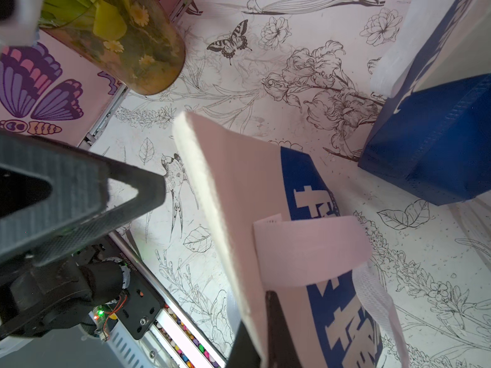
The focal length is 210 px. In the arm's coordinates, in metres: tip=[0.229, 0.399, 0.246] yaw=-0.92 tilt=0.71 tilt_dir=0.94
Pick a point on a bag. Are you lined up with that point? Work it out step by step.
Bag: at (469, 126)
Spot straight below the gripper: (299, 255)
Offset right in the picture ~ 0.149 m
Offset up in the picture ~ 0.109 m
Picture right, in the arm's axes = (cos(yaw), sin(yaw)) = (cos(-0.92), sin(-0.92)) = (0.606, -0.796)
Picture up, in the arm's axes = (-sin(yaw), cos(yaw)) = (0.796, 0.606)
Move = offset right * picture right + offset up * picture up = 0.149 * (0.606, -0.796) + 0.109 * (0.796, 0.606) = (0.177, -0.053) m
Target = tip + move = (0.229, 0.399) + (0.177, -0.053) = (0.406, 0.346) m
Distance to move = sqrt(0.177**2 + (-0.053)**2) = 0.185 m
Lined up (within 0.02 m)? 0.185 >= 0.02, so no
